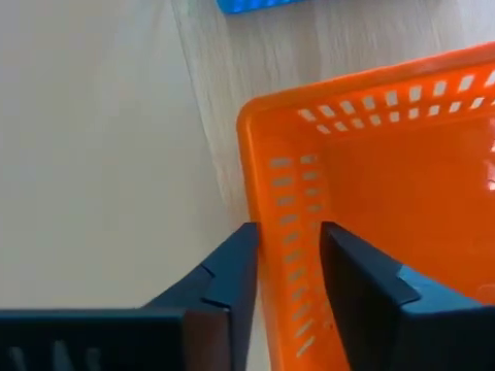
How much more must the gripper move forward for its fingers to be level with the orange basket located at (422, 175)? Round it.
7 centimetres
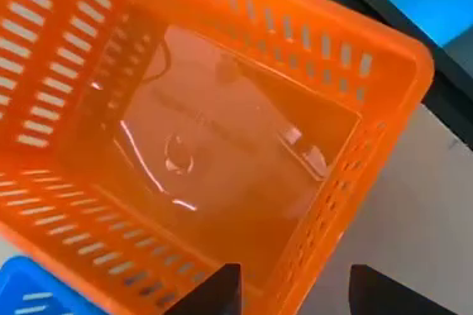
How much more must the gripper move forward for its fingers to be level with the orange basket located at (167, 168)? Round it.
10 centimetres
